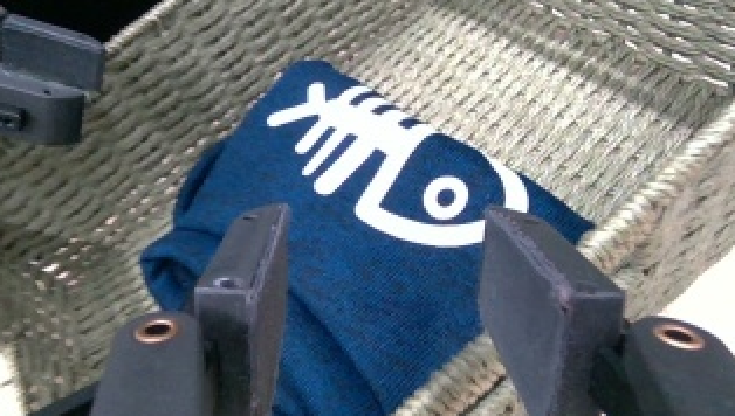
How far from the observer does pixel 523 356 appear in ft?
0.278

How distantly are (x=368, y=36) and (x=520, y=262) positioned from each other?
0.326 metres

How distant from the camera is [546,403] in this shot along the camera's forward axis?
0.077 meters

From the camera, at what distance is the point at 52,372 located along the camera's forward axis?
0.862 feet

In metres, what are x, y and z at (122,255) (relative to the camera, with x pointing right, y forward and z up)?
(-0.169, 0.340, -0.033)

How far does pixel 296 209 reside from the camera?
0.251 m

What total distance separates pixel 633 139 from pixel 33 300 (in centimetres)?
35.7

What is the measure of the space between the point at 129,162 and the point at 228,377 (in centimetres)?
28.3

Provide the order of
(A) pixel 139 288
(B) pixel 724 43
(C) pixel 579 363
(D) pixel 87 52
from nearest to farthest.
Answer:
1. (C) pixel 579 363
2. (D) pixel 87 52
3. (B) pixel 724 43
4. (A) pixel 139 288

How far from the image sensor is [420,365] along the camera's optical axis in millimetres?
200

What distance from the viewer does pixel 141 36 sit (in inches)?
10.96

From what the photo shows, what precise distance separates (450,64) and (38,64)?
250 millimetres

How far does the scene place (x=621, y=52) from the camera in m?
0.319

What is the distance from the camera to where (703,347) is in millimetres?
67

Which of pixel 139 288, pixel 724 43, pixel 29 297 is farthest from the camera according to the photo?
pixel 139 288

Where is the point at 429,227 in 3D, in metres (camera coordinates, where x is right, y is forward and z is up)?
(0.028, 0.233, -0.009)

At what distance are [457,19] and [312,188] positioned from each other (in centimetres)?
20.2

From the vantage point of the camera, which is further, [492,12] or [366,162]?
[492,12]

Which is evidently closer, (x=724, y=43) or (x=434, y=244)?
(x=434, y=244)

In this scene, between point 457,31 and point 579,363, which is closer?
point 579,363

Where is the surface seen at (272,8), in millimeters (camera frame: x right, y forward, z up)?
(-60, 317, 126)

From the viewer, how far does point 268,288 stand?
3.11 inches

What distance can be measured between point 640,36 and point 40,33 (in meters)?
0.314
